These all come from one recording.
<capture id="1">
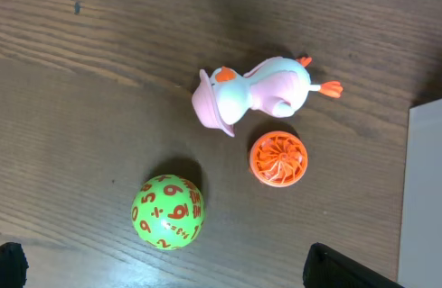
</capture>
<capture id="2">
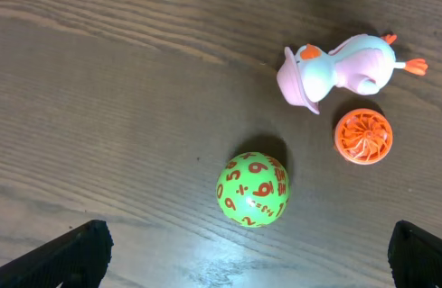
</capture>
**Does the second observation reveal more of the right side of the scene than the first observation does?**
no

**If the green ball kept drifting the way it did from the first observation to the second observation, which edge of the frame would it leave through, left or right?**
right

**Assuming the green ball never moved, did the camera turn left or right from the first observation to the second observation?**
left

